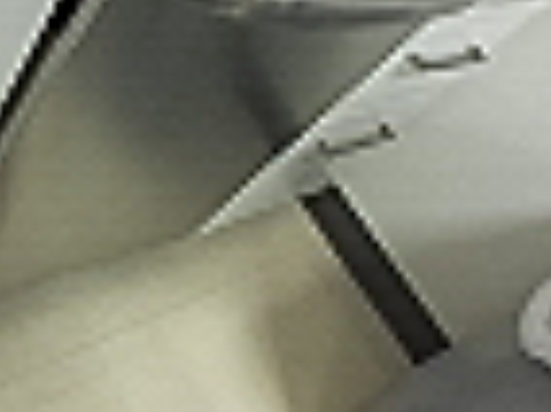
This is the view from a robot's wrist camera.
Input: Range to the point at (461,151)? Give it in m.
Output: 1.5 meters
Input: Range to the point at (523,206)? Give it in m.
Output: 1.5 meters
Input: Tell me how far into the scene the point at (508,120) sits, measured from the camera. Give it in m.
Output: 1.5 meters
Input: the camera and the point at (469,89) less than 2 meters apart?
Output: yes
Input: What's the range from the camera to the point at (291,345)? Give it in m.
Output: 1.5 meters
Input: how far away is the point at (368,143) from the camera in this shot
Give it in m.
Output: 1.4 meters
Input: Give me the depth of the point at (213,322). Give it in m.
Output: 1.4 meters
